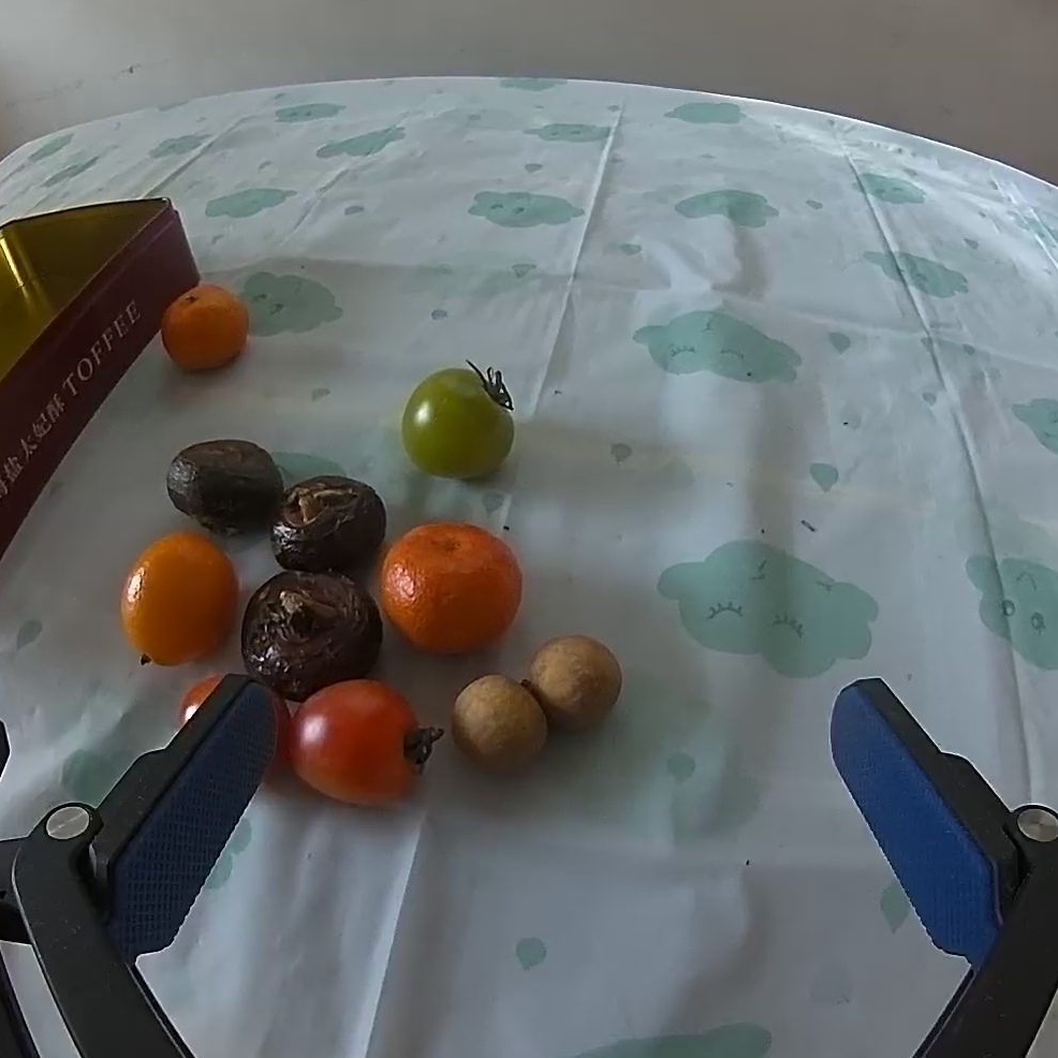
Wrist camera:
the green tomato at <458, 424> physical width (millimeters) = 37
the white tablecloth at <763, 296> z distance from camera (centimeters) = 30.0
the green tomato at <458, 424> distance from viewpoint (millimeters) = 208
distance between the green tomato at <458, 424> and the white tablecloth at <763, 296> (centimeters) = 17.7
